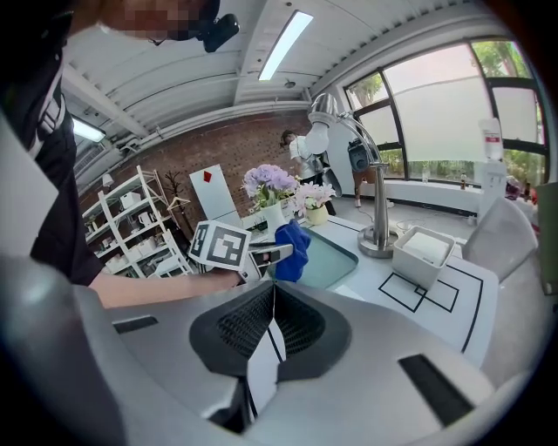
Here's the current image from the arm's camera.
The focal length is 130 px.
The distance between the camera and the pot at (272,216) comes out to 36.1 cm.
Looking at the point at (228,114) and the cloth at (290,265), the one further back is the point at (228,114).
Measured from the camera, the point at (186,228) is 243.7 cm away.
